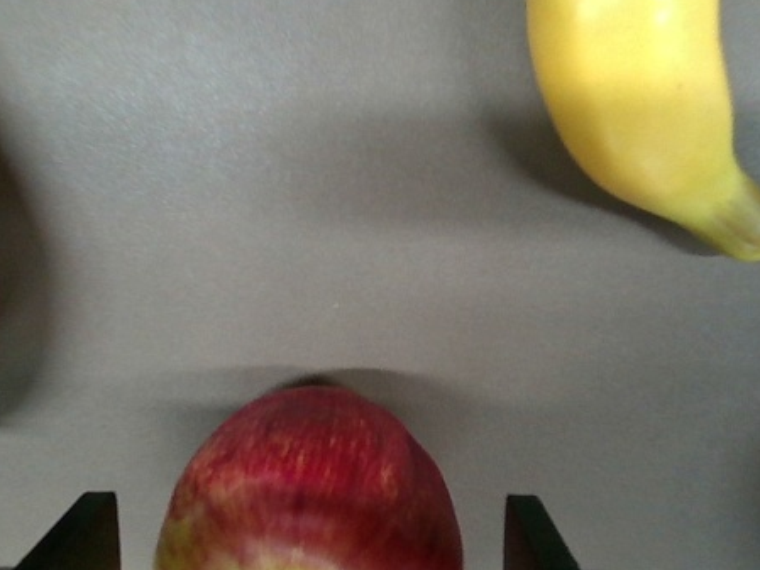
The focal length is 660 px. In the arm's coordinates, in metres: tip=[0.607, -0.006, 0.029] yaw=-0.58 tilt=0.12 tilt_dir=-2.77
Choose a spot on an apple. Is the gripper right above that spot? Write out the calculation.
Apple: pixel (308, 538)
Where the gripper would land: (311, 530)
Gap right in the image ≈ 0.003 m
Gap up in the image ≈ 0.017 m
Image right, in the arm's axes = (cos(yaw), sin(yaw)) = (cos(-0.58), sin(-0.58)) = (0.836, -0.548)
Image up, in the arm's axes = (-sin(yaw), cos(yaw)) = (0.548, 0.836)
Move = gap right * image right + gap up * image up = 0.003 * (0.836, -0.548) + 0.017 * (0.548, 0.836) = (0.012, 0.013) m
Target = tip + move = (0.607, -0.006) + (0.012, 0.013) = (0.619, 0.007) m
Distance to move = sqrt(0.012^2 + 0.013^2) = 0.018 m
Lined up (within 0.02 m)? 0.018 < 0.02, so yes
